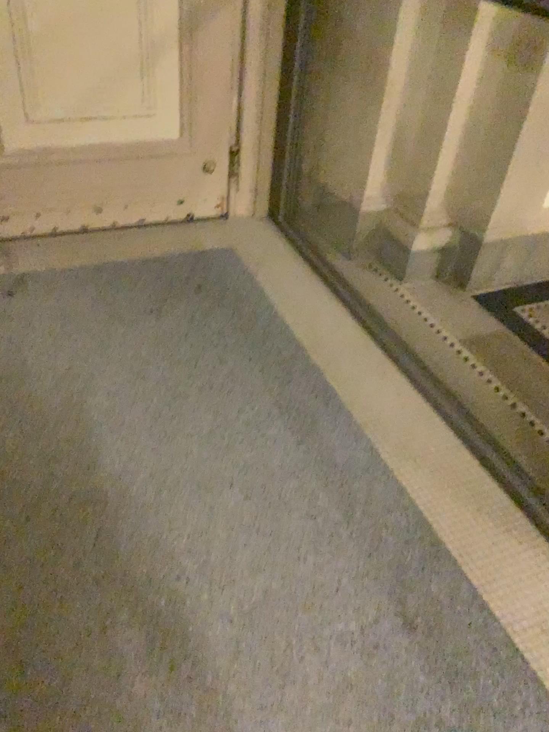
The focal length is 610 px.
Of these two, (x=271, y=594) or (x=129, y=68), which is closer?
(x=271, y=594)

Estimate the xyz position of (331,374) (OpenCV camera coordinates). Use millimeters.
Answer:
(198, 56, 2055)

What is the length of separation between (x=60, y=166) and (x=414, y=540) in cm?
196

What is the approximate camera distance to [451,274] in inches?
104

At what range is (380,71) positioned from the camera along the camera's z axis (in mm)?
2285

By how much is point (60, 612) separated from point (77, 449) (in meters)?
0.49

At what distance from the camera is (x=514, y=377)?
1.92m

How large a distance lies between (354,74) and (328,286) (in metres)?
0.85

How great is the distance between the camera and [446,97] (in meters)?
2.32

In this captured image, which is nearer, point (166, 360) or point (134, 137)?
point (166, 360)

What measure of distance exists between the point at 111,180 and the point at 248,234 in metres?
0.64

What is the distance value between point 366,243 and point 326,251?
21 cm

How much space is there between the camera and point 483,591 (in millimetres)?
1469

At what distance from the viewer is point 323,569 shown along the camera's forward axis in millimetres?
1473

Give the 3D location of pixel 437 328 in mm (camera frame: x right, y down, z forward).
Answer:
(623, -111, 2299)

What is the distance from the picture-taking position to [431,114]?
2.39m

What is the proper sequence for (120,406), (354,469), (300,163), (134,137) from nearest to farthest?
1. (354,469)
2. (120,406)
3. (134,137)
4. (300,163)

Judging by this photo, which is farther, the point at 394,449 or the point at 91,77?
the point at 91,77

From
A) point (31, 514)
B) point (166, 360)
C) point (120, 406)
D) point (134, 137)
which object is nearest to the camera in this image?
point (31, 514)

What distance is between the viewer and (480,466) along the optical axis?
6.21ft

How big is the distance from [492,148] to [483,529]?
1451 mm

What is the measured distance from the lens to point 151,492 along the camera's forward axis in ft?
5.30

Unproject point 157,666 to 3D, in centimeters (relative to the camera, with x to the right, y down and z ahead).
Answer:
(-24, 64, 126)
